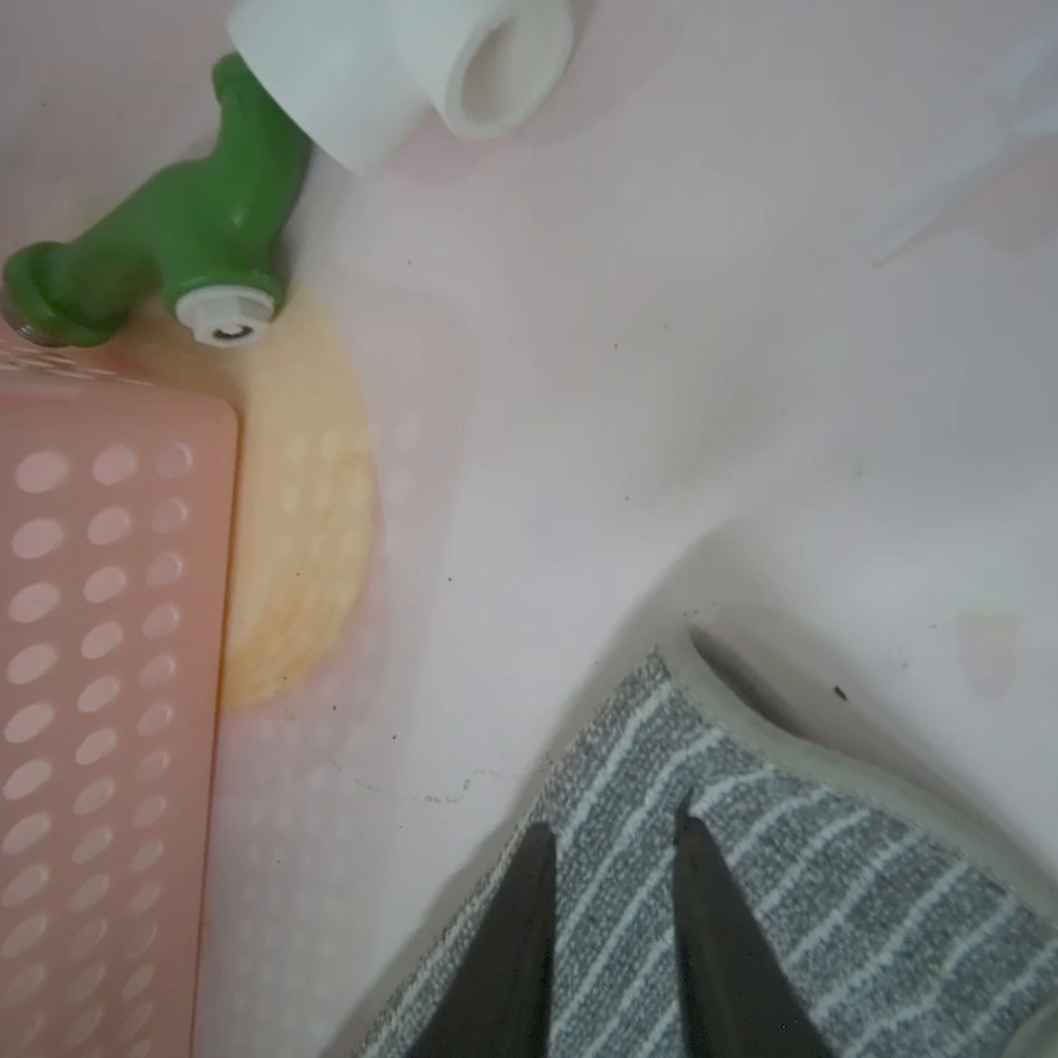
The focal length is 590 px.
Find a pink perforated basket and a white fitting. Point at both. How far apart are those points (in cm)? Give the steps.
Pink perforated basket: pixel (3, 490), depth ≈ 12.6 cm
White fitting: pixel (355, 63), depth ≈ 12.3 cm
Gap across the image ≈ 11.3 cm
Depth gap = 12.6 − 12.3 = 0.3 cm
Straight-line distance = √(gap across the image² + depth gap²) = √(11.3² + 0.3²) = 11.3 cm
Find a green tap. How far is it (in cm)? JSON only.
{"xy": [190, 233], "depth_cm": 15.2}
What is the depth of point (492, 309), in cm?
15.6
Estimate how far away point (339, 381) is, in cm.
17.2
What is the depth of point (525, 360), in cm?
15.5
